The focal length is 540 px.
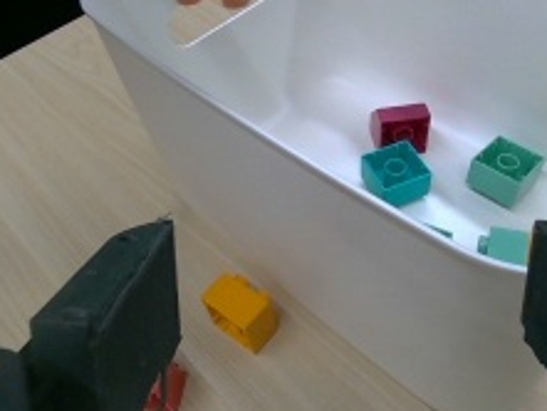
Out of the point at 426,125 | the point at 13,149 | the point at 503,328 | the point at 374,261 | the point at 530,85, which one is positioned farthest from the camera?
the point at 13,149

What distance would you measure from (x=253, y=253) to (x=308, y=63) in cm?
16.5

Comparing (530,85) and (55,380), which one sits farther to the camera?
(530,85)

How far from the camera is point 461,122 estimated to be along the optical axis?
349 mm

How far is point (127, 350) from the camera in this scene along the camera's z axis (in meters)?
0.076

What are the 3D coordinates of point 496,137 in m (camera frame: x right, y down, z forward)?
(0.142, -0.043, 0.335)

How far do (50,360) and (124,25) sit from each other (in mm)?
246

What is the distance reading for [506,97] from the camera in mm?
316

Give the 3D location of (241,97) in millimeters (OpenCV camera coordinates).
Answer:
(-21, -72, 366)

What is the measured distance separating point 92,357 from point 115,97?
0.408 meters

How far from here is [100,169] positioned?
1.295 ft

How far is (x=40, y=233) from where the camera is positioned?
0.364 meters

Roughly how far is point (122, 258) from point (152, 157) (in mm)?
320

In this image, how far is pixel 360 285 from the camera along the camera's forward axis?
20.4 cm

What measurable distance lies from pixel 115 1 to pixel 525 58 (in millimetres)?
219

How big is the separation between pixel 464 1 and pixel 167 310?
27.7cm

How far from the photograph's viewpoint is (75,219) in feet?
1.204

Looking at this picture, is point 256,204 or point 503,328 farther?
point 256,204

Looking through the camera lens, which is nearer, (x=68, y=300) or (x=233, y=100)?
(x=68, y=300)

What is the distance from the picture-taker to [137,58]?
0.725 ft

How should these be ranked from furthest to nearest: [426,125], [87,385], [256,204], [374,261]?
[426,125], [256,204], [374,261], [87,385]

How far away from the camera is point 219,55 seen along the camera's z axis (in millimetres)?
338

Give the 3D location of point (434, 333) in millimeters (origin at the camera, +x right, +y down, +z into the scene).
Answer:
(56, 44, 183)
